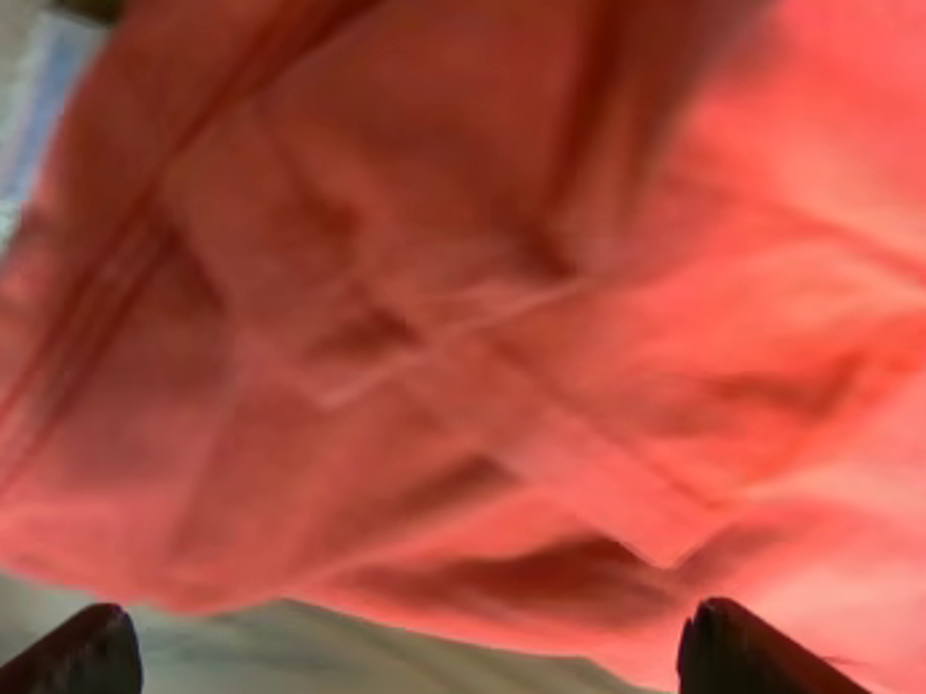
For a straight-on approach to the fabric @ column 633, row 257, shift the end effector 4 cm to the right and 1 cm up.
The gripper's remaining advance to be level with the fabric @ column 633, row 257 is 9 cm.
